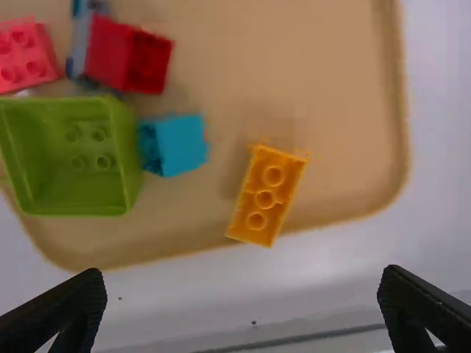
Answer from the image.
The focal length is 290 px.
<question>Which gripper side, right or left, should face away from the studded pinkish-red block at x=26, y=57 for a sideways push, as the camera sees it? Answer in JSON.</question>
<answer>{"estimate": "right"}</answer>
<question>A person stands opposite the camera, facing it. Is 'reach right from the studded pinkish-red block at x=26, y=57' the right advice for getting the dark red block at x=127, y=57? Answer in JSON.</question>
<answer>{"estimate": "no"}</answer>
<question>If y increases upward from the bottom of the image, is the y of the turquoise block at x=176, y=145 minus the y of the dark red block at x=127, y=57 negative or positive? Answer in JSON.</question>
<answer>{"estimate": "negative"}</answer>
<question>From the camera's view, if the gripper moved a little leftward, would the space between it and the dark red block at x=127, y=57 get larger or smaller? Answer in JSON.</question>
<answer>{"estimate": "smaller"}</answer>
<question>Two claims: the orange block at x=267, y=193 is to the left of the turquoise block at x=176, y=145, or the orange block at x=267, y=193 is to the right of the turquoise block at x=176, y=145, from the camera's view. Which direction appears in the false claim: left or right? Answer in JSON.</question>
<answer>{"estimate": "left"}</answer>
